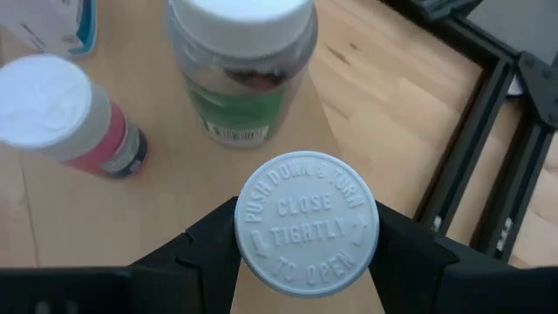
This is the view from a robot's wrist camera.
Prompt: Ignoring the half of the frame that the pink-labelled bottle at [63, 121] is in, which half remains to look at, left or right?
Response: right

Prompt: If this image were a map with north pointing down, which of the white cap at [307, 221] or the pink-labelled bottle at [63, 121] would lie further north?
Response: the white cap

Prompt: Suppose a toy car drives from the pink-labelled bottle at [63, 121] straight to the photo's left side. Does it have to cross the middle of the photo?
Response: no

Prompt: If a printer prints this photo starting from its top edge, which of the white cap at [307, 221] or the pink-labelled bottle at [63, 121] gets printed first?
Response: the pink-labelled bottle

